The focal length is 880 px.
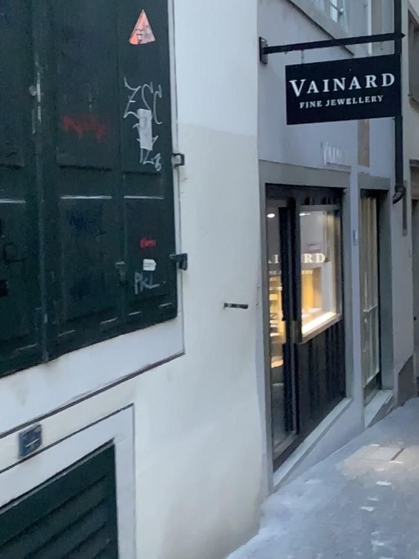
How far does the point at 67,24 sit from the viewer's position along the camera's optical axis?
2.77m

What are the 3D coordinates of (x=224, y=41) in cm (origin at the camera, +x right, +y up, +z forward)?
(7, 114, 418)

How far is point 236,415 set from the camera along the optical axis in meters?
4.44

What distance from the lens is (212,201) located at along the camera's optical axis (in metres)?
4.05

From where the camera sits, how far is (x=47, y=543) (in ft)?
8.98

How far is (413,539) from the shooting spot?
4722 millimetres

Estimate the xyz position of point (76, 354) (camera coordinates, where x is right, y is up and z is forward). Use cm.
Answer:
(-44, -25, 290)

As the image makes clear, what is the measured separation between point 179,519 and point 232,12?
240 centimetres

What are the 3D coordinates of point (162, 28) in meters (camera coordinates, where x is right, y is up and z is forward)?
(-0.19, 1.02, 3.57)

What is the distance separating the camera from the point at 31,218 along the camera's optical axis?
261 centimetres

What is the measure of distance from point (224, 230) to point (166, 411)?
3.25 ft

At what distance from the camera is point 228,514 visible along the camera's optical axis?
14.4 feet

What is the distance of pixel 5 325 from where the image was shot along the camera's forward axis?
2497 millimetres

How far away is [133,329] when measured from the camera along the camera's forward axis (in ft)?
10.9
